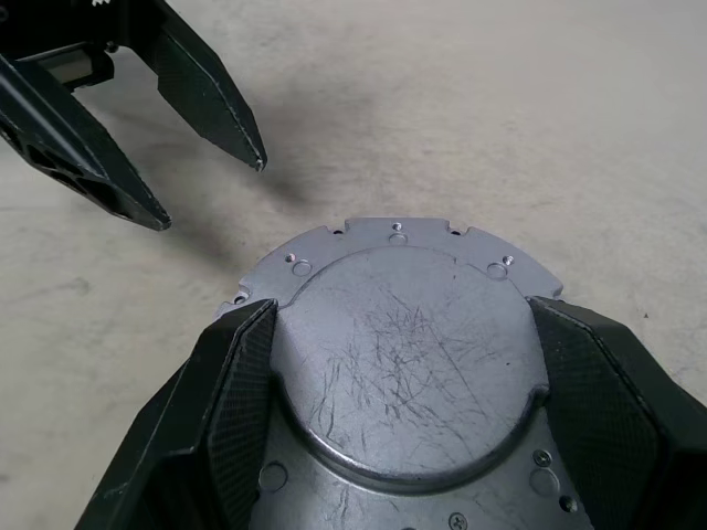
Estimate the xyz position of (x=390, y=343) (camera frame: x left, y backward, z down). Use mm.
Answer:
(-9, -94, 17)

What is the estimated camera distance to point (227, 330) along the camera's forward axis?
82 millimetres

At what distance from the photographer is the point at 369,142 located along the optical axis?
191 mm

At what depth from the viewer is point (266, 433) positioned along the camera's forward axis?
0.087m

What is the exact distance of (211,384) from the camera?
0.067 m

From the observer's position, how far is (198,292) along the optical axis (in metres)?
0.139

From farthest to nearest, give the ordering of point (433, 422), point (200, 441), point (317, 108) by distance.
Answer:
point (317, 108)
point (433, 422)
point (200, 441)

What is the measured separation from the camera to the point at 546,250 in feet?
0.497

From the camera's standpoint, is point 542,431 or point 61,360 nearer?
point 542,431

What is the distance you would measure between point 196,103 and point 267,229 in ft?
0.156

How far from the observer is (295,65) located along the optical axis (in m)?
0.239

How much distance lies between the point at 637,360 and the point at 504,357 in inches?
1.05

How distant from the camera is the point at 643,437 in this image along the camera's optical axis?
0.061 meters

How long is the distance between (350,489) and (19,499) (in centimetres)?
8.1

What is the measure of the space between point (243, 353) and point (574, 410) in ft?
0.198

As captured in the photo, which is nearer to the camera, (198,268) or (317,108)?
(198,268)

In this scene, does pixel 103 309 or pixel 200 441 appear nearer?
pixel 200 441

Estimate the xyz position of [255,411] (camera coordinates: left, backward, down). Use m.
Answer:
(0.018, -0.081, 0.027)

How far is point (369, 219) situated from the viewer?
122 mm

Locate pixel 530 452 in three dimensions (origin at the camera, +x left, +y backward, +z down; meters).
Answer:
(-0.034, -0.083, 0.036)

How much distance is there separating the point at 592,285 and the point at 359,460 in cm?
10.3

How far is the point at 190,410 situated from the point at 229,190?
12.0cm

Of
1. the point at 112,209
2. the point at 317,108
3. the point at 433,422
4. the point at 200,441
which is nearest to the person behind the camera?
the point at 200,441
